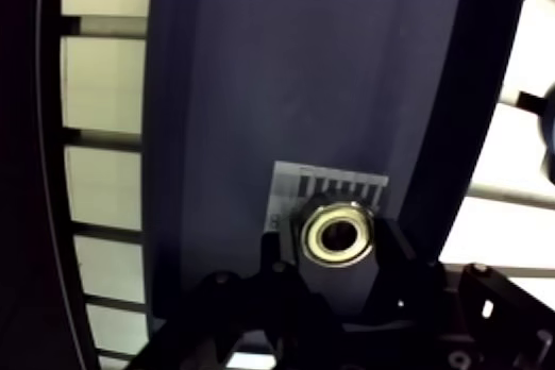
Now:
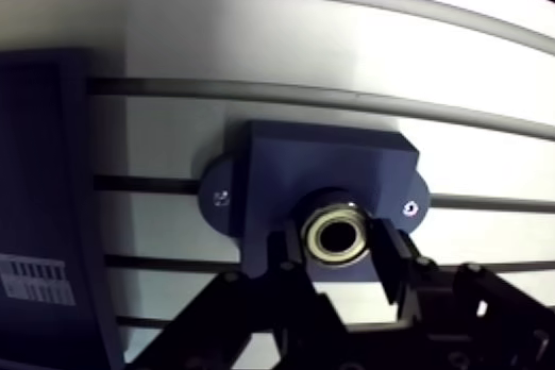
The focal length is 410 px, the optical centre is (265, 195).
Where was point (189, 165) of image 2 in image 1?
[550, 83]
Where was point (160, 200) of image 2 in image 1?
[511, 114]
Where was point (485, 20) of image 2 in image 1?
out of view
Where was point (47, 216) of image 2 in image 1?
[396, 111]
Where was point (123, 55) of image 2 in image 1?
out of view
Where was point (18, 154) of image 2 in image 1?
[390, 22]
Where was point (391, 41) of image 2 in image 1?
out of view
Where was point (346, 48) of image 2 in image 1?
out of view
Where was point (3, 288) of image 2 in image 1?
[263, 218]
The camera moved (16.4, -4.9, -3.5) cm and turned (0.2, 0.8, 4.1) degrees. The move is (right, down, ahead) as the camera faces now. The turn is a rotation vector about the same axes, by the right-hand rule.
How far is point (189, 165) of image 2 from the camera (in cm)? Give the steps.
Match in image 1: (550, 83)
Lens distortion: too large to triangulate
Depth by eye ≈ 19.4 cm
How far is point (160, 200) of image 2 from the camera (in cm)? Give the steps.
Match in image 1: (511, 114)
Lens distortion: too large to triangulate
Depth by eye ≈ 20.2 cm
